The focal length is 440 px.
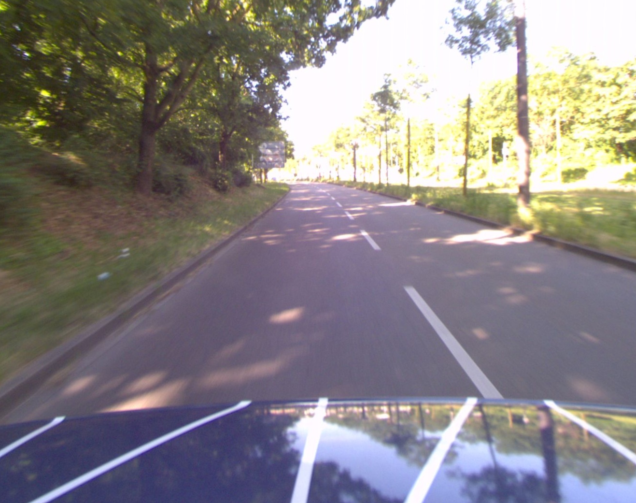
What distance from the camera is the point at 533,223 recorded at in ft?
32.7

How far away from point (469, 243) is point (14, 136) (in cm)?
988

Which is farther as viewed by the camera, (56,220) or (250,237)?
(250,237)

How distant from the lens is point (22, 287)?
210 inches

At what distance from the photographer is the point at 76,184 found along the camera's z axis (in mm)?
9133

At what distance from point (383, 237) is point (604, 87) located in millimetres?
35203

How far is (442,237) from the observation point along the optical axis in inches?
422

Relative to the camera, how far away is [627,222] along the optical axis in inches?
324

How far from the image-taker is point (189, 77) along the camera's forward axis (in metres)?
13.2

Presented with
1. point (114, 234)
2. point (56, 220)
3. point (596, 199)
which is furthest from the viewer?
point (596, 199)

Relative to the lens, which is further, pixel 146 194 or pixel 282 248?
pixel 146 194

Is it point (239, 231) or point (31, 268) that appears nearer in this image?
point (31, 268)

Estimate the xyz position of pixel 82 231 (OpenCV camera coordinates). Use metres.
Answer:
(-4.20, -0.40, 7.96)

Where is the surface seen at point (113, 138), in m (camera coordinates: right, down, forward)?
(-7.71, -4.30, 16.21)

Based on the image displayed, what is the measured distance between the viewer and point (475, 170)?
213ft

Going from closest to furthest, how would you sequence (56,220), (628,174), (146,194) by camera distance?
(56,220), (146,194), (628,174)

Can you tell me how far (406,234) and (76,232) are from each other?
754 cm

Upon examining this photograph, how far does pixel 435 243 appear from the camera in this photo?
993cm

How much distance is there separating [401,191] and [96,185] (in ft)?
58.3

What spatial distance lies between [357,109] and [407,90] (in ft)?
58.3

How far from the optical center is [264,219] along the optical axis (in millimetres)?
16532

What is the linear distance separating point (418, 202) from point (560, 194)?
853 centimetres

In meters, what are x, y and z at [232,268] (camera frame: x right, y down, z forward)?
(-1.56, 0.26, 8.25)
